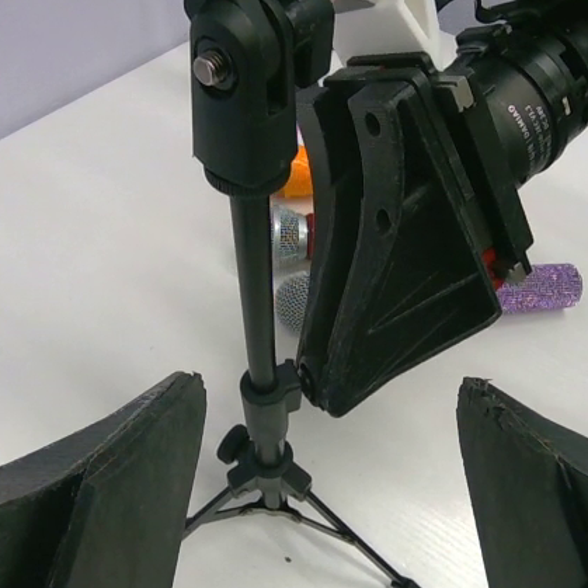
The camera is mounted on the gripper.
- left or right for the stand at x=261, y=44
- Left.
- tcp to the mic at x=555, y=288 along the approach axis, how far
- That'd be 21.1 centimetres.
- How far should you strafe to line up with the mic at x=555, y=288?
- 17.1 centimetres to the right, more or less.
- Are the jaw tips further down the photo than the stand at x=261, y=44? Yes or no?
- Yes.
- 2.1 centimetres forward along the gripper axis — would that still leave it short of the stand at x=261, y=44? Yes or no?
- yes
